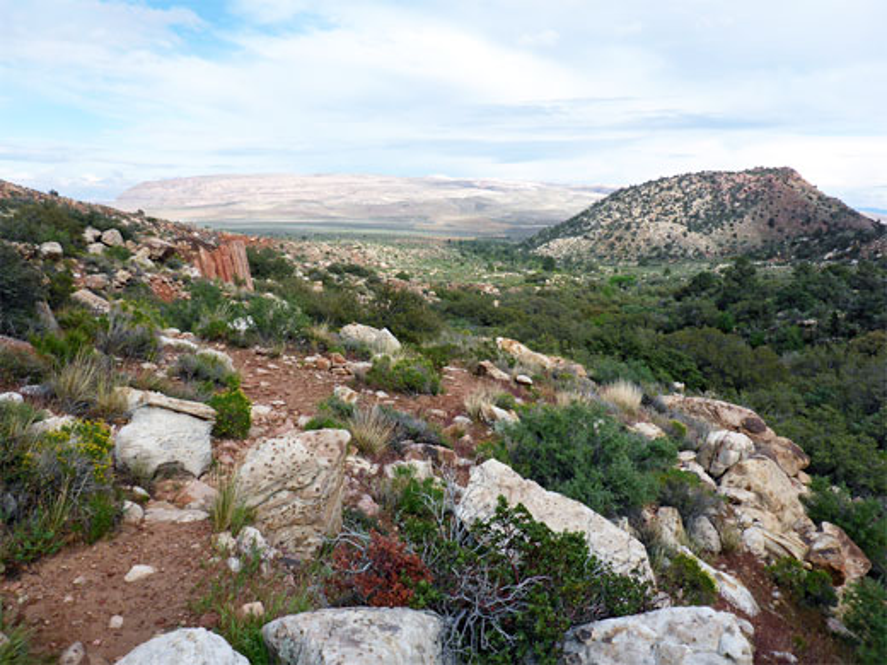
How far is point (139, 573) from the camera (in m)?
2.848
